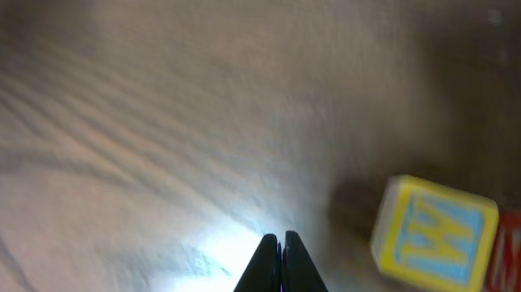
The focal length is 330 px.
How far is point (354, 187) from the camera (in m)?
0.137
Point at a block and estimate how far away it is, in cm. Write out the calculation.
Position in the image: (433, 234)
Endpoints: (420, 286), (448, 188)
Apparent size = √((448 − 420)² + (286 − 188)²) = 102 px
True size ≈ 3.2 cm
Distance = focal length × true size ÷ apparent size = 330 × 3.2 ÷ 102 = 10.4 cm
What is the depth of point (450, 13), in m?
0.139
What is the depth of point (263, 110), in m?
0.150
